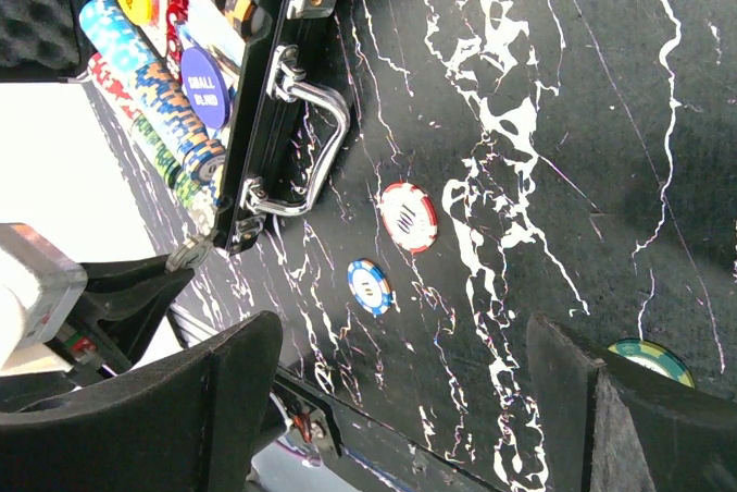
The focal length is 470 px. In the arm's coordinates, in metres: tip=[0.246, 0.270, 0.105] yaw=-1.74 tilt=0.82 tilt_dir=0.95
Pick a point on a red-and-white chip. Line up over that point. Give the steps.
Red-and-white chip: at (407, 211)
Going straight down, the gripper lands at: (548, 227)
Gap right in the image ≈ -0.083 m
Gap up in the image ≈ -0.017 m (measured in the arm's xy plane; from this camera angle, the point appears above the landing spot)
Image right, in the arm's axes = (cos(yaw), sin(yaw)) = (cos(-1.74), sin(-1.74)) = (-0.168, -0.986)
Image up, in the arm's axes = (-sin(yaw), cos(yaw)) = (0.986, -0.168)
Move = gap right × image right + gap up × image up = -0.083 × (-0.168, -0.986) + (-0.017) × (0.986, -0.168) = (-0.003, 0.085) m
New position = tip + move = (0.246, 0.270) + (-0.003, 0.085) = (0.243, 0.355) m
Distance to move = √((-0.003)² + 0.085²) = 0.085 m
Lined up before moving (within 0.02 m)? 0.085 ≥ 0.02, so no
